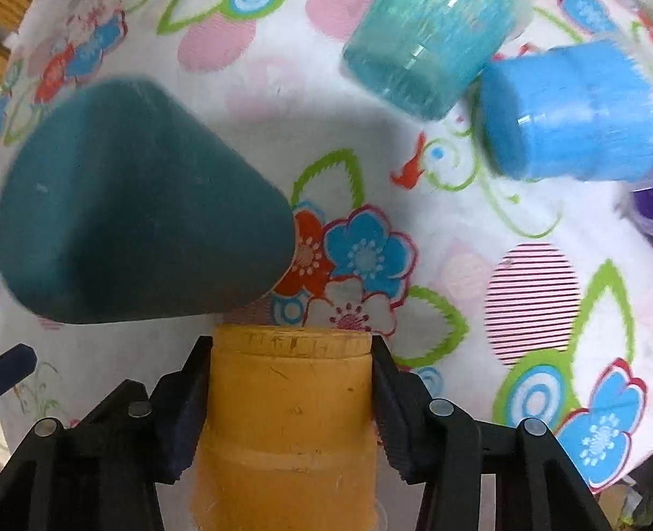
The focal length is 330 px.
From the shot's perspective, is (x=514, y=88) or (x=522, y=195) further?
(x=522, y=195)

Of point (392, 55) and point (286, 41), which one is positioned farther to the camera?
point (286, 41)

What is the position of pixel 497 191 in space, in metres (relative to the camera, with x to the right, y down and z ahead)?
(0.083, -0.035, 0.142)

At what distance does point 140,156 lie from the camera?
4.7 centimetres

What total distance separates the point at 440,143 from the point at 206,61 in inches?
5.64

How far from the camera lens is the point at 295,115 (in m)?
0.155

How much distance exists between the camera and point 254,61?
16.0 centimetres

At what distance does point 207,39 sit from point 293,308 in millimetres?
174

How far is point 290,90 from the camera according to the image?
156 mm

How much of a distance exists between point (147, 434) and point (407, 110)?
160 mm

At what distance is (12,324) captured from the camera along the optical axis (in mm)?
172

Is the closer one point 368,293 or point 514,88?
point 514,88

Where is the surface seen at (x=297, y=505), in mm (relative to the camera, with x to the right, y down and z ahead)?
(-6, 69, 77)

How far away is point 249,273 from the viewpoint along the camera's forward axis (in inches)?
4.09

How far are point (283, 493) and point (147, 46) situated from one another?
0.265 meters

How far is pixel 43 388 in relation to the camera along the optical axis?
6.50 inches

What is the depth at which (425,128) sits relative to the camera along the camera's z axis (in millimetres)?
147

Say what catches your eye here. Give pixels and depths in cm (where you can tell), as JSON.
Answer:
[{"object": "blue cup", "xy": [566, 113]}, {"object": "orange cup", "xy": [285, 435], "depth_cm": 8.0}, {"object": "dark teal cup", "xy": [141, 204], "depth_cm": 5.0}, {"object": "flowered tablecloth", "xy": [534, 296], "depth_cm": 13.7}, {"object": "glittery teal cup", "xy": [431, 21], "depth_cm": 9.5}]
